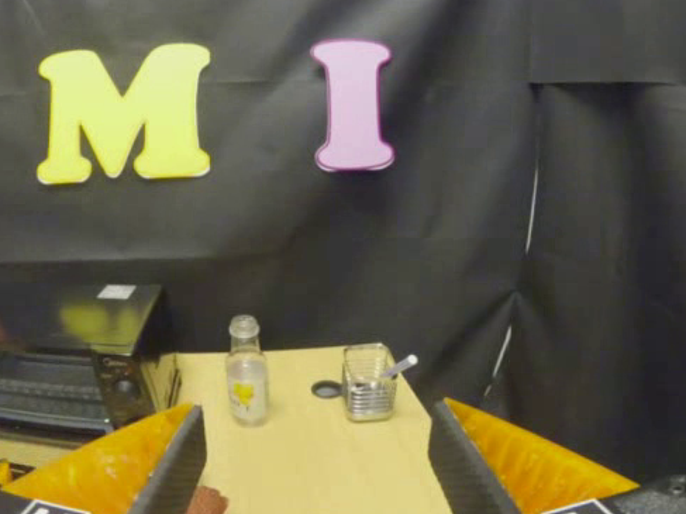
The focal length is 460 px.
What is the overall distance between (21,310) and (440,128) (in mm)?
832

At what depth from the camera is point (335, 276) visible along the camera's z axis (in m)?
0.922

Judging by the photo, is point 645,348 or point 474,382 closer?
point 645,348

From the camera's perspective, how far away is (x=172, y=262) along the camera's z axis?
84.4cm

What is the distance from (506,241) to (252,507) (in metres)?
0.784

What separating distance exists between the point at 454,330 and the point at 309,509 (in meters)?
0.637

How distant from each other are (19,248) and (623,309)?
116.7 centimetres

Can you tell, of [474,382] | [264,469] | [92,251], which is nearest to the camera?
[264,469]

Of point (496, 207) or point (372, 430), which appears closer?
point (372, 430)

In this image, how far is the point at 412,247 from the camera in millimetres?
932

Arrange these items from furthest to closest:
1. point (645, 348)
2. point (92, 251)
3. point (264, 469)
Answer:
1. point (92, 251)
2. point (645, 348)
3. point (264, 469)

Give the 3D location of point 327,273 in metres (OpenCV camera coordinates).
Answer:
(-0.031, 0.039, 0.917)

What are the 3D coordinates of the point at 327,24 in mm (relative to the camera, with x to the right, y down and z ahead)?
(-22, -511, 771)

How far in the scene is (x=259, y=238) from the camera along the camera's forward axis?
86.7 cm

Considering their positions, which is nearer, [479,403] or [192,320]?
[192,320]

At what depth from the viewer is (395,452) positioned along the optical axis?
572 millimetres

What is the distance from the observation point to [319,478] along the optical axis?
1.711 feet

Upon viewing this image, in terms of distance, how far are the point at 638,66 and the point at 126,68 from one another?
0.938m

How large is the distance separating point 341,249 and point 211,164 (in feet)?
1.050

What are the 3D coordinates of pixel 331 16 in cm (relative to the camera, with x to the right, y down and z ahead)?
(-1.4, -53.2, 76.6)

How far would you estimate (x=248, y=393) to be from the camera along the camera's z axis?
60.2 centimetres

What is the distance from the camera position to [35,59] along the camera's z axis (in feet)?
2.168

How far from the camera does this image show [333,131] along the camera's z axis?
0.827 metres
